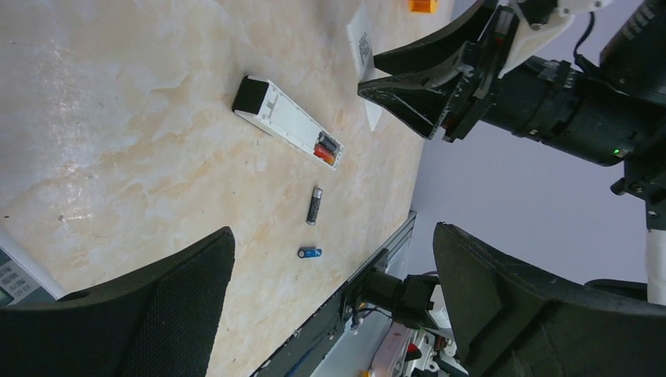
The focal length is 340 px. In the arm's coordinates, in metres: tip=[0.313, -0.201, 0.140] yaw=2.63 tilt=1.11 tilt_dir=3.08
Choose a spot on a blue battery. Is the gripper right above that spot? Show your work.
Blue battery: pixel (306, 251)
Spot straight below the gripper: (155, 174)
Error right in the picture ≈ 0.153 m
Error up in the picture ≈ -0.160 m
Picture right, in the arm's axes = (cos(yaw), sin(yaw)) = (cos(2.63), sin(2.63)) = (-0.872, 0.490)
Picture up, in the arm's axes = (-sin(yaw), cos(yaw)) = (-0.490, -0.872)
Move = error right × picture right + error up × picture up = 0.153 × (-0.872, 0.490) + (-0.160) × (-0.490, -0.872) = (-0.055, 0.214) m
Goal = tip + move = (0.313, -0.201) + (-0.055, 0.214) = (0.258, 0.013) m
Length of the move = √((-0.055)² + 0.214²) = 0.221 m
Lined up (within 0.02 m)? 0.221 ≥ 0.02, so no
